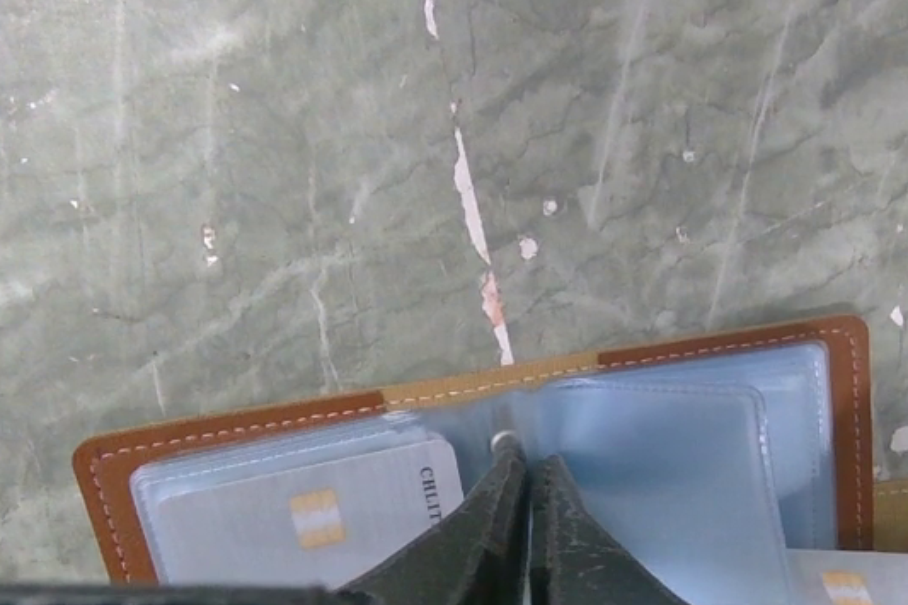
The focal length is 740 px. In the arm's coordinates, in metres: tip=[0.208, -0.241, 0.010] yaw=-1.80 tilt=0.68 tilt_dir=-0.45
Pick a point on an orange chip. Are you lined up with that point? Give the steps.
Orange chip: pixel (319, 518)
Going straight down, the gripper lands at: (527, 459)
Error right in the image ≈ -0.042 m
Error up in the image ≈ -0.007 m
Image right, in the arm's axes = (cos(yaw), sin(yaw)) = (cos(-1.80), sin(-1.80)) = (-0.227, -0.974)
Image up, in the arm's axes = (-sin(yaw), cos(yaw)) = (0.974, -0.227)
Move = error right · image right + error up · image up = -0.042 · (-0.227, -0.974) + (-0.007) · (0.974, -0.227) = (0.003, 0.042) m
Target = tip + move = (0.208, -0.241) + (0.003, 0.042) = (0.211, -0.199) m
Distance to move = √(0.003² + 0.042²) = 0.042 m
Lined up (within 0.02 m)? 0.042 ≥ 0.02, so no
